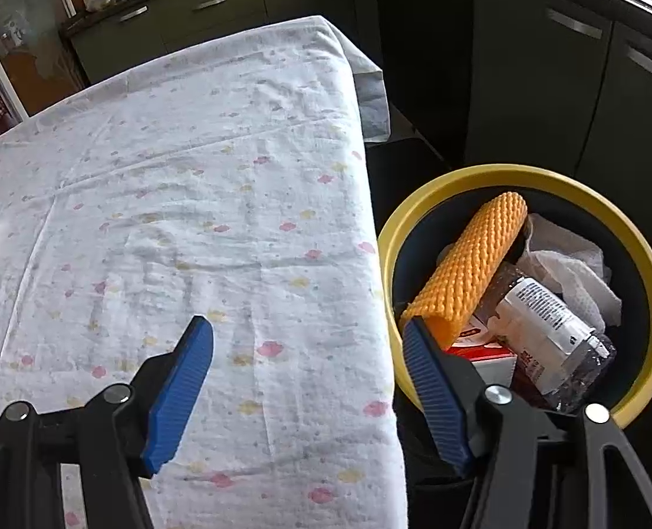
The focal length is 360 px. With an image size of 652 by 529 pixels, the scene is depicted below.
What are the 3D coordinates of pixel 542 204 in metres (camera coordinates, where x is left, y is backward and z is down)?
(-0.188, -0.271, -0.047)

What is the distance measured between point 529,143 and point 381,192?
21.97 inches

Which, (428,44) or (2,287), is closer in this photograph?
(2,287)

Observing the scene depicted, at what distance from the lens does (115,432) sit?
0.203ft

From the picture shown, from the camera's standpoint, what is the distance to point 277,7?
123.1cm

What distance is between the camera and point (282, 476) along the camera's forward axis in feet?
0.416

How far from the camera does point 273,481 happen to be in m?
0.126

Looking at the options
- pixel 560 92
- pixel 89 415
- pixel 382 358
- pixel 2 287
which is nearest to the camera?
pixel 89 415

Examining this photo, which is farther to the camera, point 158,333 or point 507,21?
point 507,21

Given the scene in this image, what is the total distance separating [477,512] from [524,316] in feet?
0.653

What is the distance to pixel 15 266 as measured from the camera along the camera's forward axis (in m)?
0.223

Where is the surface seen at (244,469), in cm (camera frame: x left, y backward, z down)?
(3.2, -12.9, 8.5)

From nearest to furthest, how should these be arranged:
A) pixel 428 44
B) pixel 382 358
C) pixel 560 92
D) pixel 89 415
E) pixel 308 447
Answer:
1. pixel 89 415
2. pixel 308 447
3. pixel 382 358
4. pixel 560 92
5. pixel 428 44

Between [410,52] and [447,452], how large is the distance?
125.7cm

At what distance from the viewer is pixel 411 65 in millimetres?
1083

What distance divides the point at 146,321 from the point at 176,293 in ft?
0.078

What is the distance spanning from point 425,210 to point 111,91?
430 mm

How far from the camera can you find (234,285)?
0.186m

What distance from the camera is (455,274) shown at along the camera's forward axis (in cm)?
21.8

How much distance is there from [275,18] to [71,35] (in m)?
0.913

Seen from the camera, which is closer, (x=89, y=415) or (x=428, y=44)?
(x=89, y=415)

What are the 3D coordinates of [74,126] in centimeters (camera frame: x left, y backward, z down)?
(33.4, -37.2, -17.8)

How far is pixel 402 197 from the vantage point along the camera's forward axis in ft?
3.728
